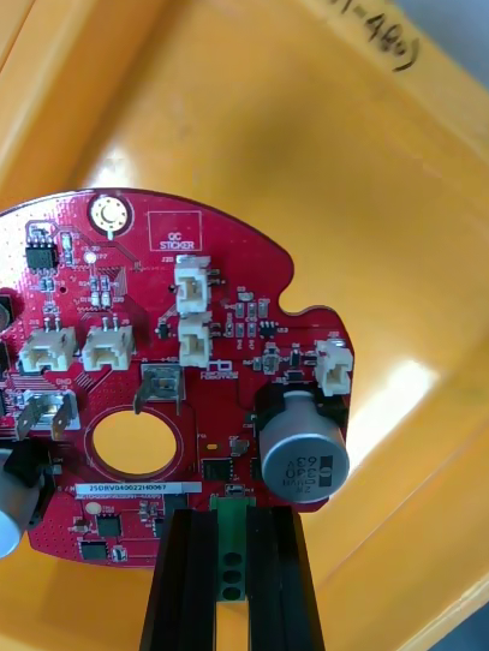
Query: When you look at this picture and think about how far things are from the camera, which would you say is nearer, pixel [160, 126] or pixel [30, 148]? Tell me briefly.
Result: Looking at pixel [160, 126] and pixel [30, 148], the camera sits closer to pixel [30, 148].
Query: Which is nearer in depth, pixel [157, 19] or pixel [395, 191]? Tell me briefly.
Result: Between pixel [157, 19] and pixel [395, 191], the one that comes first in depth is pixel [157, 19].
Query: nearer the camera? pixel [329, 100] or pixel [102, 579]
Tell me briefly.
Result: In the comparison between pixel [329, 100] and pixel [102, 579], the closer to the camera is pixel [329, 100].
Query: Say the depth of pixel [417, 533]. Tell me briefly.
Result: Relative to the camera, pixel [417, 533] sits at a depth of 11.4 inches.
